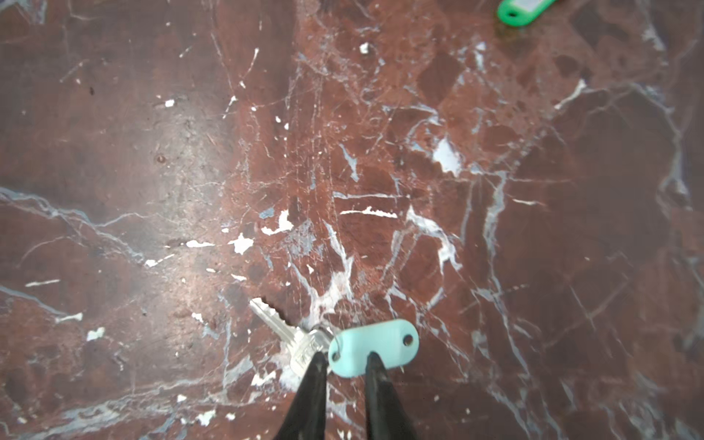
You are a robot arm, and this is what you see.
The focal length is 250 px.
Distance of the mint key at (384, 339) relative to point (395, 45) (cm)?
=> Best guess: 16.0 centimeters.
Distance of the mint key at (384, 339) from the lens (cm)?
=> It's roughly 13.2 centimeters from the lens.
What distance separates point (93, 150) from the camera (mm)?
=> 132 millimeters, roughly.
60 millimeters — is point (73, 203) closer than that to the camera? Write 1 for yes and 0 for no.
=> 0
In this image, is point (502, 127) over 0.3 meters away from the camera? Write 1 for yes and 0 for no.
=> 0
